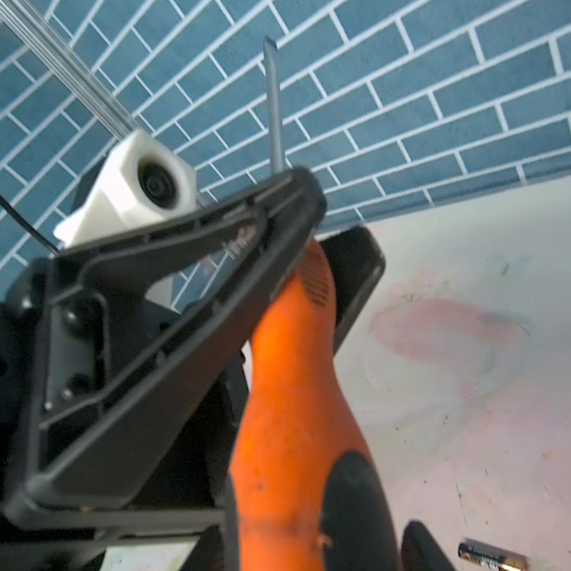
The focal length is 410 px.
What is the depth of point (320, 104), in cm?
55.1
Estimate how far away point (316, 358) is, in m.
0.09
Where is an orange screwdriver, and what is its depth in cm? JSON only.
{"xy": [295, 432], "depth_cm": 7.5}
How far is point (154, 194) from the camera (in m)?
0.17
